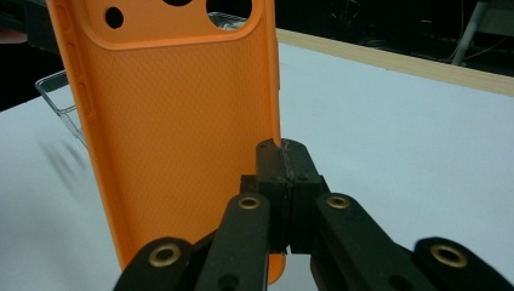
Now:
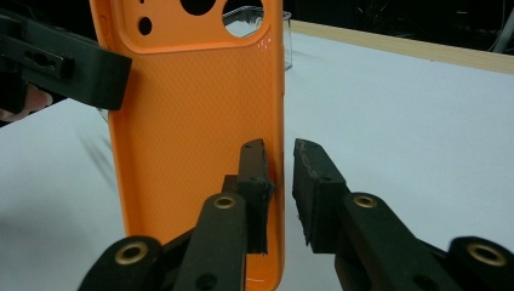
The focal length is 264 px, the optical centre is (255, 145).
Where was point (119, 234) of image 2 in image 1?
[77, 242]
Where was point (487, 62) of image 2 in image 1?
[437, 72]
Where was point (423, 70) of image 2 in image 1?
[380, 79]
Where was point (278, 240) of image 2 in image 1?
hidden
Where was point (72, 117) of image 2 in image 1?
[32, 120]
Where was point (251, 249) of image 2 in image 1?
on the gripper
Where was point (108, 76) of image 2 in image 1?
moved
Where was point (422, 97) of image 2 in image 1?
[377, 104]
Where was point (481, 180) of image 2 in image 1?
[422, 182]
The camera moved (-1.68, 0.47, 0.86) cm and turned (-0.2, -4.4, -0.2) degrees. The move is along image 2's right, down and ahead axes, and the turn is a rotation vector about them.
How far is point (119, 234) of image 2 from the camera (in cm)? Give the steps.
In image 1: (77, 242)
Lens distortion: small
With the camera's turn undone = (77, 242) rotated by (0.2, 4.4, 0.2) degrees = (105, 236)
Shift in x = 105 - 119 = -14 px
Pixels from centre = 105 - 255 = -150 px
Depth = (focal length · move right - pixels from centre · move ahead) / shift = (264 · (-1.68) - (-150) · 0.86) / (-14) = (-443.52 - (-129)) / (-14) = -314.52 / (-14) = 22.5 cm
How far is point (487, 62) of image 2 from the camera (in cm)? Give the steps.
In image 1: (437, 72)
Lens distortion: small
With the camera's turn undone = (437, 72) rotated by (0.2, 4.4, 0.2) degrees = (469, 67)
Shift in x = 469 - 487 = -18 px
Pixels from centre = 469 - 255 = 214 px
Depth = (focal length · move right - pixels from centre · move ahead) / shift = (264 · (-1.68) - 214 · 0.86) / (-18) = (-443.52 - 184.04) / (-18) = -627.56 / (-18) = 34.9 cm
